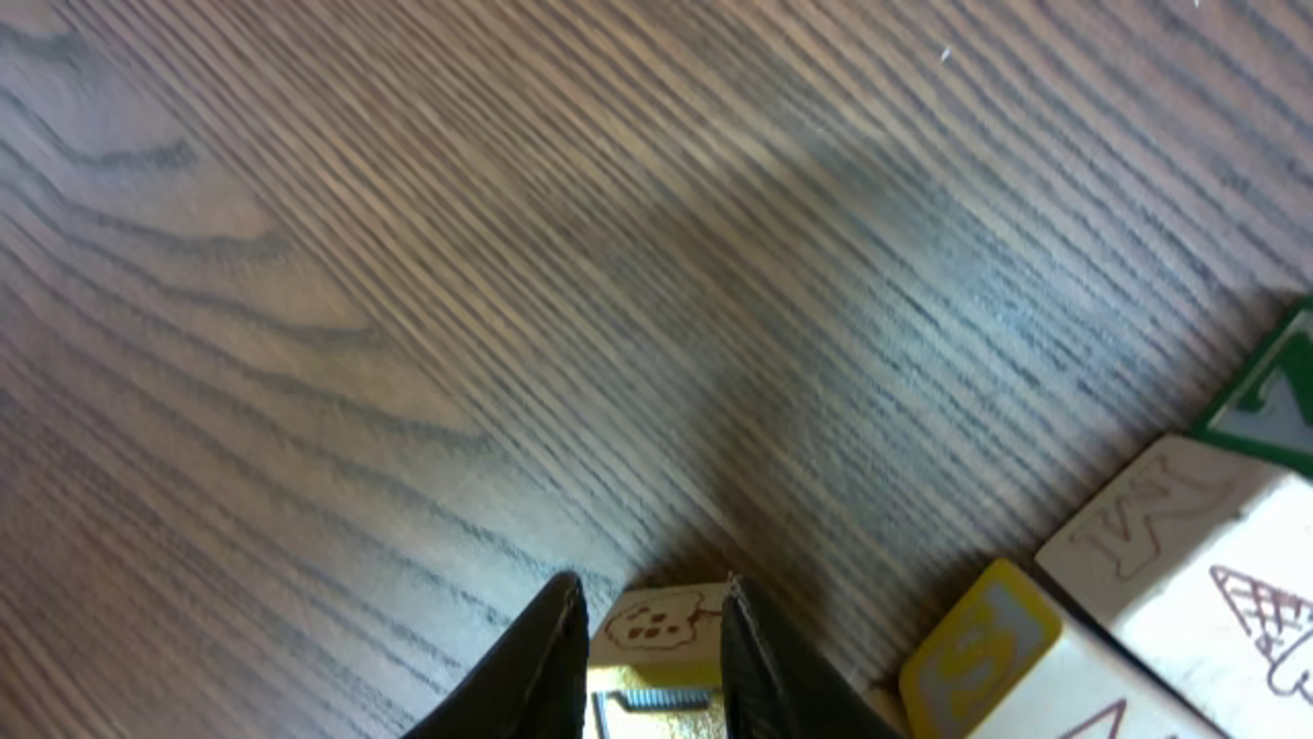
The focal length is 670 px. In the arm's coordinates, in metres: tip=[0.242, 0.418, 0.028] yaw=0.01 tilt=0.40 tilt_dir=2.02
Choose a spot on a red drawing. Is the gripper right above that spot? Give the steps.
Red drawing: pixel (653, 627)
Spot straight below the gripper: (682, 533)
Offset right in the picture ~ -0.002 m
Offset up in the picture ~ -0.012 m
Picture right, in the arm's axes = (cos(yaw), sin(yaw)) = (cos(0.01), sin(0.01)) = (1.000, 0.010)
Picture up, in the arm's axes = (-sin(yaw), cos(yaw)) = (-0.010, 1.000)
Move = offset right * picture right + offset up * picture up = -0.002 * (1.000, 0.010) + (-0.012) * (-0.010, 1.000) = (-0.002, -0.012) m
Goal = tip + move = (0.242, 0.418) + (-0.002, -0.012) = (0.240, 0.406) m
Distance to move = sqrt((-0.002)**2 + (-0.012)**2) = 0.012 m
Lined up (within 0.02 m)? 0.012 < 0.02, so yes
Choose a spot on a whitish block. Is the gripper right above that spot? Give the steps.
Whitish block: pixel (1178, 557)
Spot straight below the gripper: (682, 533)
Offset right in the picture ~ 0.070 m
Offset up in the picture ~ 0.010 m, after correcting for the viewing angle (in raw pixels, the point is below the landing spot)
Picture right, in the arm's axes = (cos(yaw), sin(yaw)) = (cos(0.01), sin(0.01)) = (1.000, 0.010)
Picture up, in the arm's axes = (-sin(yaw), cos(yaw)) = (-0.010, 1.000)
Move = offset right * picture right + offset up * picture up = 0.070 * (1.000, 0.010) + 0.010 * (-0.010, 1.000) = (0.070, 0.011) m
Goal = tip + move = (0.242, 0.418) + (0.070, 0.011) = (0.312, 0.429) m
Distance to move = sqrt(0.070**2 + 0.011**2) = 0.071 m
Lined up (within 0.02 m)? 0.071 >= 0.02, so no
